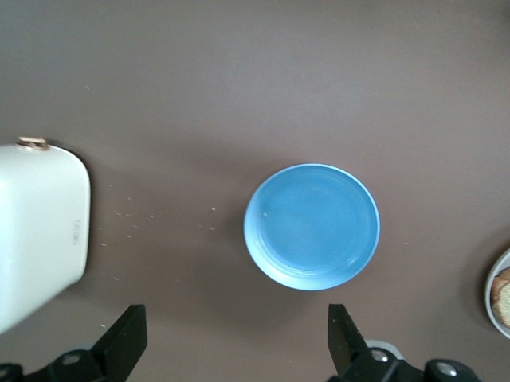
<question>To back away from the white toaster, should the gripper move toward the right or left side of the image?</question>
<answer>Right</answer>
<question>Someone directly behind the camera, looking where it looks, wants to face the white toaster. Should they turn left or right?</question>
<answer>Left</answer>
